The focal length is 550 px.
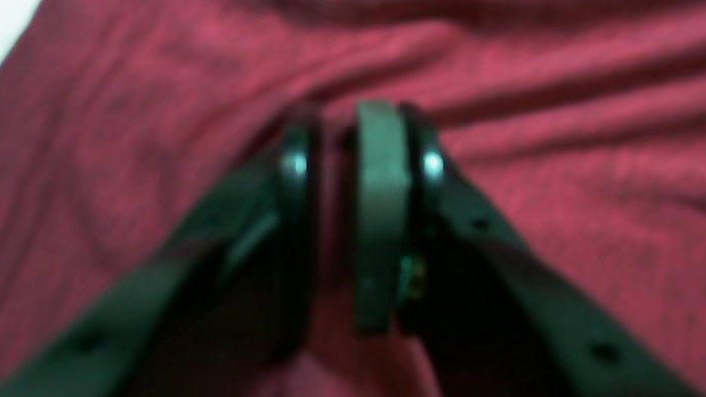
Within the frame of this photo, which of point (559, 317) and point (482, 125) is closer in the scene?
point (559, 317)

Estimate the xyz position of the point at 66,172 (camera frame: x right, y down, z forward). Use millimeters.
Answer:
(-62, -6, 118)

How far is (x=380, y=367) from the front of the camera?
0.376ft

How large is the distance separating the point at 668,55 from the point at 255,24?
0.333 ft

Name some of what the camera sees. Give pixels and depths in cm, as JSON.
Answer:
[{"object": "t-shirt", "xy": [599, 105], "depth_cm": 13.5}]

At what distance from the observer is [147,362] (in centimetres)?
6.2

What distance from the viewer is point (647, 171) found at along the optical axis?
0.131 metres

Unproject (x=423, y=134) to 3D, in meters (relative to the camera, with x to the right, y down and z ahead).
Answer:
(0.013, -0.012, 0.104)

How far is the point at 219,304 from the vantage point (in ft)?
0.265

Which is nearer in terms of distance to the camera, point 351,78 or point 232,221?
point 232,221

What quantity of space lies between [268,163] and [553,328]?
0.184 feet

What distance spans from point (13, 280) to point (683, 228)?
0.147 metres

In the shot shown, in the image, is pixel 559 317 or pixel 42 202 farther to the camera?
pixel 42 202

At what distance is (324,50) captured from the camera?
0.432 ft

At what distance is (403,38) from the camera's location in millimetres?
133

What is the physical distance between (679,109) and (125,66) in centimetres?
13.3

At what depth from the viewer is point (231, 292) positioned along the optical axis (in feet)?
0.276

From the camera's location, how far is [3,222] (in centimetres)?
11.4
